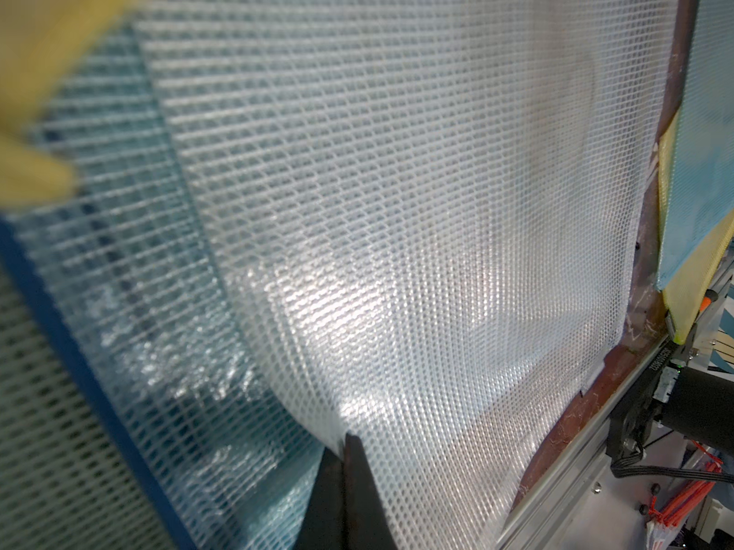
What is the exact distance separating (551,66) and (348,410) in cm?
13.0

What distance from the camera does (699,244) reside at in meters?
0.323

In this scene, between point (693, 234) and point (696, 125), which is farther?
point (693, 234)

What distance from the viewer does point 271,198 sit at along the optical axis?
0.063m

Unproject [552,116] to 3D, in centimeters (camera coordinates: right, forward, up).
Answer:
(6.9, 12.1, 5.5)

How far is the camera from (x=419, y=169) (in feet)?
0.285

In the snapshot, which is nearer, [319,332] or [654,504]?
[319,332]

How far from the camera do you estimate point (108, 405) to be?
0.195 ft

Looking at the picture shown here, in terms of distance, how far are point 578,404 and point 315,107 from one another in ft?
0.909

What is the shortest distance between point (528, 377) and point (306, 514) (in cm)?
13.7

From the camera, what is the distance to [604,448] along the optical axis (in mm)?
310

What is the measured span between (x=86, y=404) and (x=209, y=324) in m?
0.027

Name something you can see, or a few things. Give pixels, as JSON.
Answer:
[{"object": "blue-edged bag", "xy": [117, 285]}, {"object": "clear mesh", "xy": [427, 239]}]

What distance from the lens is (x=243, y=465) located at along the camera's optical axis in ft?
0.270

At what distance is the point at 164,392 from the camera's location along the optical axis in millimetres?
66

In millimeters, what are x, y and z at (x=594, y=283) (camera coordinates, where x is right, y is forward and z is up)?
(128, 185, -5)

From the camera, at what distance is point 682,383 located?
32.9 centimetres
